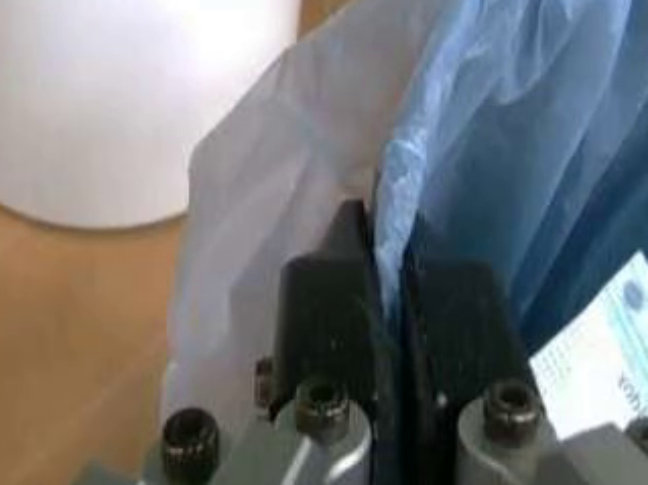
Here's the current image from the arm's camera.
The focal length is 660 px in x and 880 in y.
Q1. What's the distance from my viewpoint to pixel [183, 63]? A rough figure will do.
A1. About 19 in.

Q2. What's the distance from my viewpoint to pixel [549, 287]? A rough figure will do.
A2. About 9 in.

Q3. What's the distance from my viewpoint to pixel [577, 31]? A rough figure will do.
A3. About 7 in.

